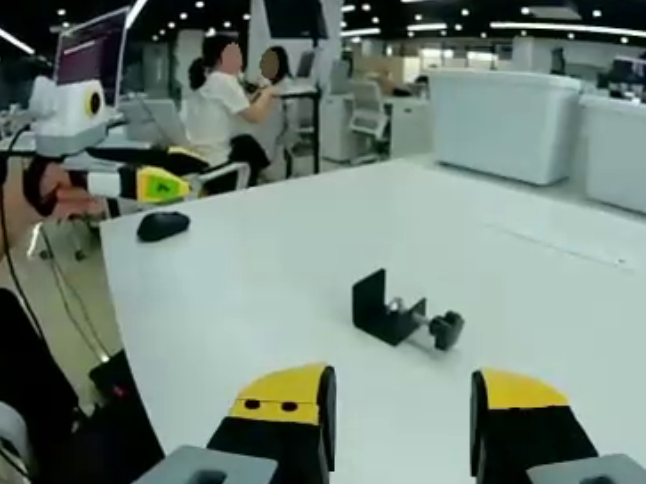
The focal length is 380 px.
Prompt: Tell me: the spot at x=162, y=241 or the spot at x=634, y=294, which is nearer the camera?
Response: the spot at x=634, y=294

Prompt: The spot at x=314, y=299 and the spot at x=296, y=433: which one is nearer to the camera?
Response: the spot at x=296, y=433

Prompt: How far does the camera sit from the spot at x=132, y=353? Roughly is fine. Don't use digits.
Response: thirteen inches

Prompt: How far is the spot at x=214, y=390 from where the picture was taken? Roughly is fine. Don't use digits.
Response: twelve inches

Prompt: What is the direct line distance between the spot at x=296, y=433 and the spot at x=634, y=294? Roughly is fine. Don't use digits.
Response: nineteen inches

Prompt: At what distance from the camera does the spot at x=346, y=207 appear? Roughly is fine. Don't use digits.
Response: twenty-eight inches

